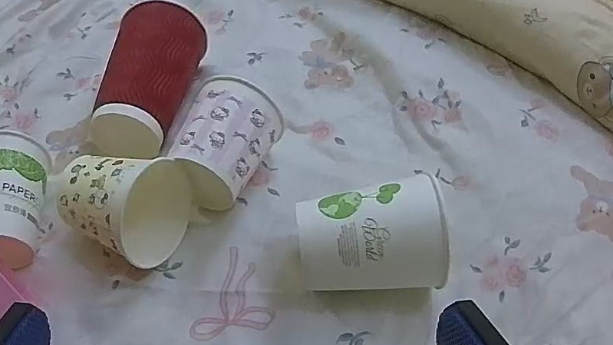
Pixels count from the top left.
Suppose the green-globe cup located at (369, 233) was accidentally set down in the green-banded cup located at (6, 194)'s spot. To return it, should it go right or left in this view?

right

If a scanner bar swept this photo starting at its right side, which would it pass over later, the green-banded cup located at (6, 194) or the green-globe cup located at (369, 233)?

the green-banded cup

